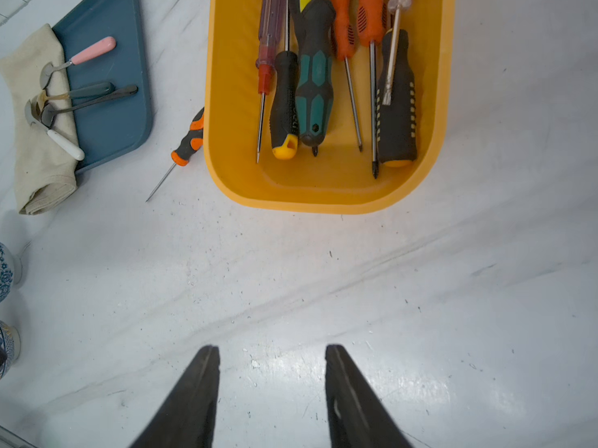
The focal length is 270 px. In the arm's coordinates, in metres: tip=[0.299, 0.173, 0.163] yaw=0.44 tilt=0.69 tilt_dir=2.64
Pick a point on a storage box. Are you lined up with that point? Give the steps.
Storage box: at (329, 183)
Going straight down, the gripper lands at: (349, 282)
Offset right in the image ≈ -0.014 m
Offset up in the image ≈ 0.078 m
Image right, in the arm's axes = (cos(yaw), sin(yaw)) = (cos(0.44), sin(0.44)) = (0.905, 0.426)
Image up, in the arm's axes = (-sin(yaw), cos(yaw)) = (-0.426, 0.905)
Move = offset right × image right + offset up × image up = -0.014 × (0.905, 0.426) + 0.078 × (-0.426, 0.905) = (-0.046, 0.065) m
New position = tip + move = (0.299, 0.173) + (-0.046, 0.065) = (0.253, 0.238) m
Length of the move = √((-0.046)² + 0.065²) = 0.080 m
Lined up (within 0.02 m)? 0.080 ≥ 0.02, so no
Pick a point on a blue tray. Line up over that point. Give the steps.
Blue tray: at (112, 124)
Going straight down, the gripper lands at: (349, 282)
Offset right in the image ≈ -0.306 m
Offset up in the image ≈ 0.170 m
Image right, in the arm's axes = (cos(yaw), sin(yaw)) = (cos(0.44), sin(0.44)) = (0.905, 0.426)
Image up, in the arm's axes = (-sin(yaw), cos(yaw)) = (-0.426, 0.905)
Move = offset right × image right + offset up × image up = -0.306 × (0.905, 0.426) + 0.170 × (-0.426, 0.905) = (-0.349, 0.023) m
New position = tip + move = (0.299, 0.173) + (-0.349, 0.023) = (-0.050, 0.196) m
Length of the move = √((-0.349)² + 0.023²) = 0.350 m
Lined up before the move (within 0.02 m)? 0.350 ≥ 0.02, so no
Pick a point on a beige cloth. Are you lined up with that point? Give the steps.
Beige cloth: at (45, 181)
Going straight down, the gripper lands at: (349, 282)
Offset right in the image ≈ -0.386 m
Offset up in the image ≈ 0.098 m
Image right, in the arm's axes = (cos(yaw), sin(yaw)) = (cos(0.44), sin(0.44)) = (0.905, 0.426)
Image up, in the arm's axes = (-sin(yaw), cos(yaw)) = (-0.426, 0.905)
Move = offset right × image right + offset up × image up = -0.386 × (0.905, 0.426) + 0.098 × (-0.426, 0.905) = (-0.391, -0.076) m
New position = tip + move = (0.299, 0.173) + (-0.391, -0.076) = (-0.092, 0.097) m
Length of the move = √((-0.391)² + (-0.076)²) = 0.398 m
Lined up (within 0.02 m)? 0.398 ≥ 0.02, so no
